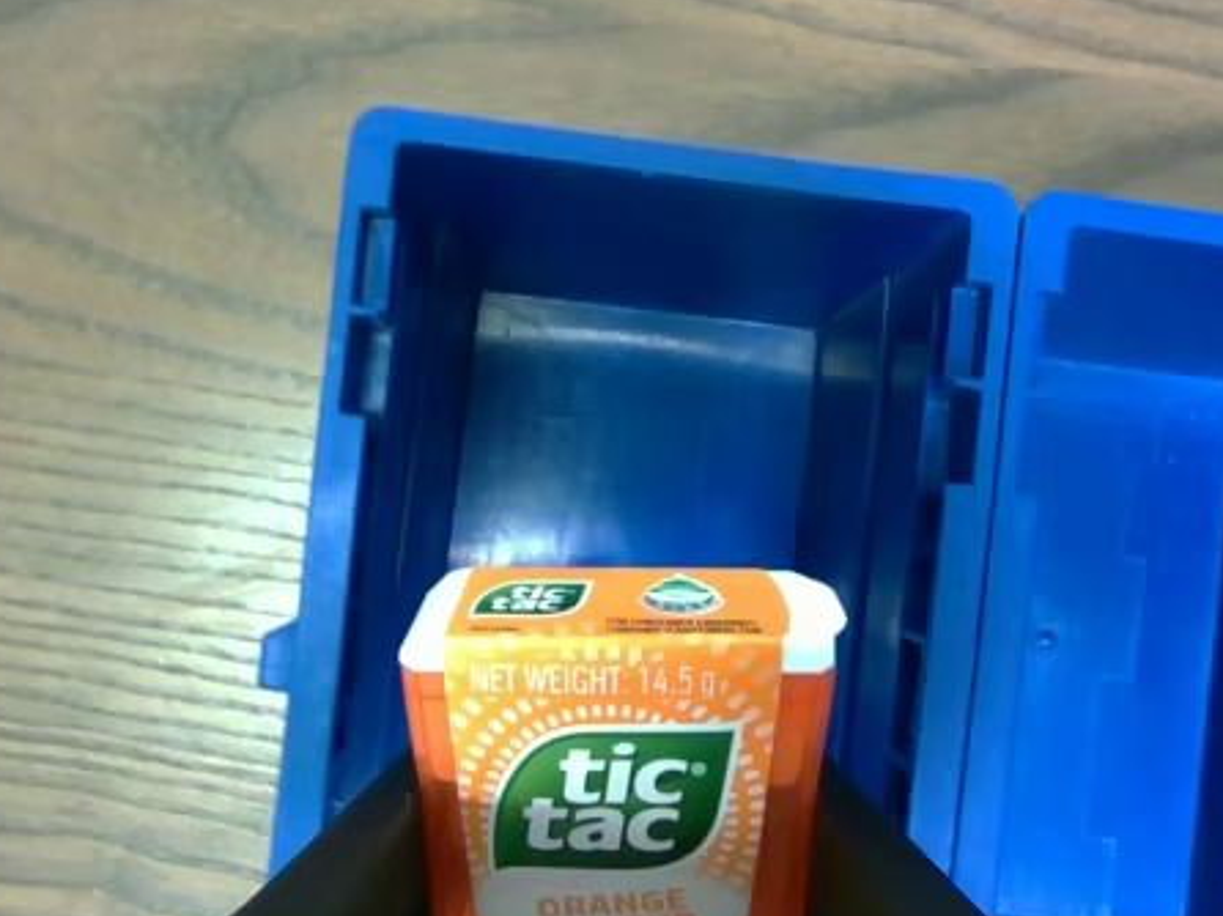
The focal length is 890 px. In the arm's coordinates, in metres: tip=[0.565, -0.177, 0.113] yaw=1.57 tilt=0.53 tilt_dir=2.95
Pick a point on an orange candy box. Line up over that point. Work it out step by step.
Orange candy box: at (621, 777)
Where the gripper would land: (602, 805)
Offset right in the picture ≈ 0.000 m
Offset up in the picture ≈ 0.010 m
Picture right, in the arm's axes = (cos(yaw), sin(yaw)) = (cos(1.57), sin(1.57)) = (0.001, 1.000)
Picture up, in the arm's axes = (-sin(yaw), cos(yaw)) = (-1.000, 0.001)
Move = offset right × picture right + offset up × picture up = 0.000 × (0.001, 1.000) + 0.010 × (-1.000, 0.001) = (-0.010, 0.000) m
New position = tip + move = (0.565, -0.177) + (-0.010, 0.000) = (0.555, -0.177) m
Length of the move = √((-0.010)² + 0.000²) = 0.010 m
Lined up before moving (within 0.02 m)? 0.010 < 0.02, so yes
